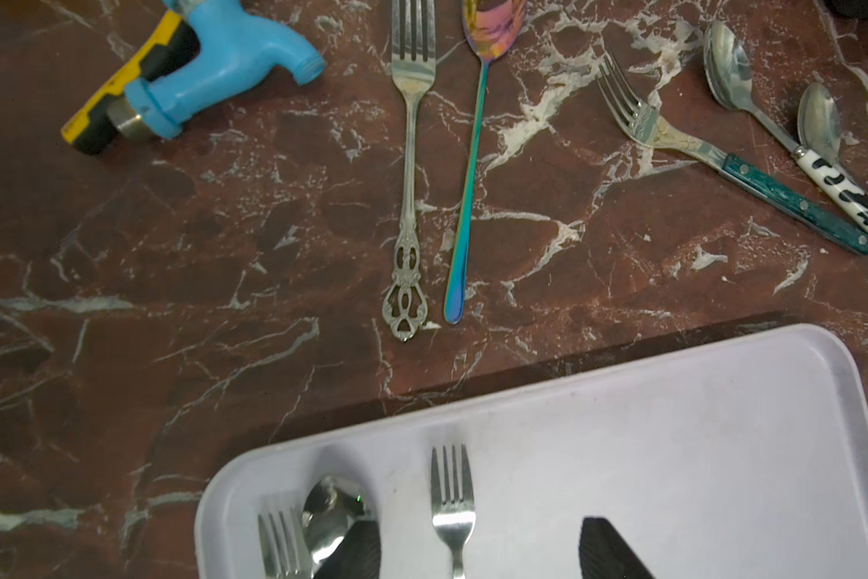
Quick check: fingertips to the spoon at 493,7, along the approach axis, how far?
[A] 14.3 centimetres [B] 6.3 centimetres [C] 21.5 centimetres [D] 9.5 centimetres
[C] 21.5 centimetres
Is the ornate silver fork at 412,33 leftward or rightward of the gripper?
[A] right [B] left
[B] left
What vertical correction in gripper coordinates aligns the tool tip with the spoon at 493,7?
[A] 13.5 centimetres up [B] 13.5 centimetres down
[A] 13.5 centimetres up
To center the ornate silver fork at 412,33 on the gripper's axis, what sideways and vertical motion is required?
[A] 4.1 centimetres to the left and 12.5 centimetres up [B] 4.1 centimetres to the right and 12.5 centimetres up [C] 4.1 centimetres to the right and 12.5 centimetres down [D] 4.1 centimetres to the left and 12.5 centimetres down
[A] 4.1 centimetres to the left and 12.5 centimetres up
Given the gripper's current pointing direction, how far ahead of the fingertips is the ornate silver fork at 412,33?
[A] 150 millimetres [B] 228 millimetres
[B] 228 millimetres
